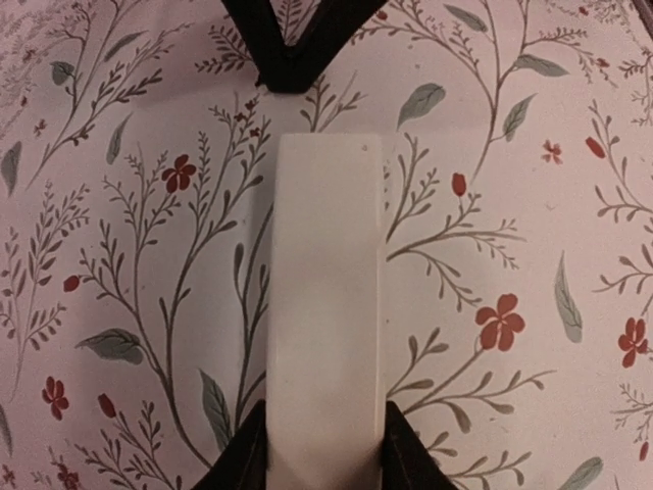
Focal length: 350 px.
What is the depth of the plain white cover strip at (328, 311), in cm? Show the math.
Real span ~ 2.6 cm
Edge pixels: (269, 311), (380, 311)
Apparent span = 380 - 269 = 111 px
Depth = focal length * real span / apparent span = 350 * 2.6 / 111 = 8.2 cm
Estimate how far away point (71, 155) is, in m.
0.127
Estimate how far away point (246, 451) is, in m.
0.066
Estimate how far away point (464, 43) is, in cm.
12.6
